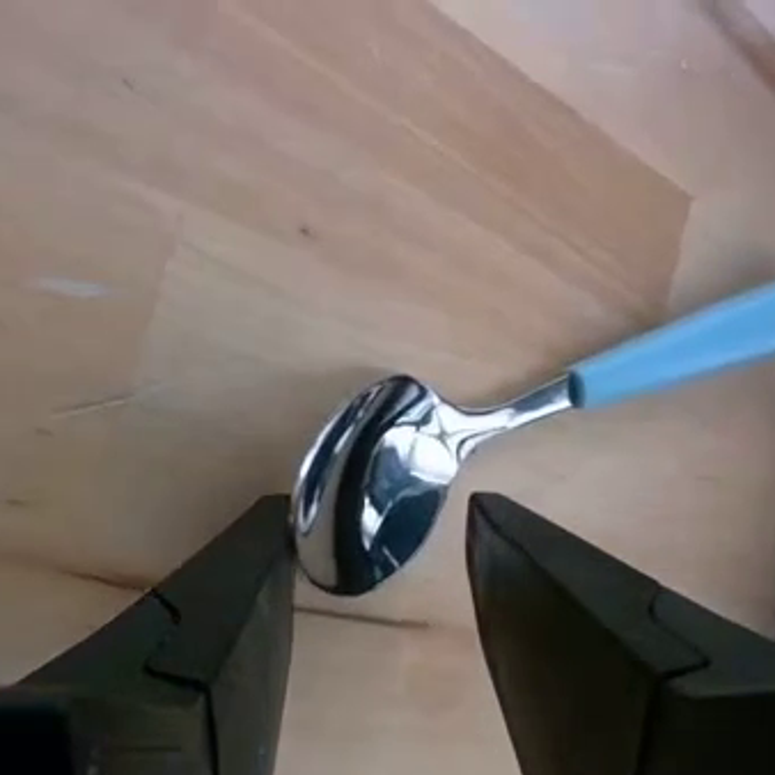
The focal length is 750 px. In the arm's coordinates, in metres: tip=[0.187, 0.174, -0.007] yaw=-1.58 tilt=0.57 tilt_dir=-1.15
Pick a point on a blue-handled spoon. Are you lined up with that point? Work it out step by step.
Blue-handled spoon: at (627, 370)
Where the gripper would land: (356, 522)
Gap right in the image ≈ 0.069 m
Gap up in the image ≈ 0.022 m
Image right, in the arm's axes = (cos(yaw), sin(yaw)) = (cos(-1.58), sin(-1.58)) = (-0.009, -1.000)
Image up, in the arm's axes = (-sin(yaw), cos(yaw)) = (1.000, -0.009)
Move = gap right · image right + gap up · image up = 0.069 · (-0.009, -1.000) + 0.022 · (1.000, -0.009) = (0.021, -0.069) m
Target = tip + move = (0.187, 0.174) + (0.021, -0.069) = (0.208, 0.105) m
Distance to move = √(0.021² + (-0.069)²) = 0.072 m
Lined up (within 0.02 m)? 0.072 ≥ 0.02, so no
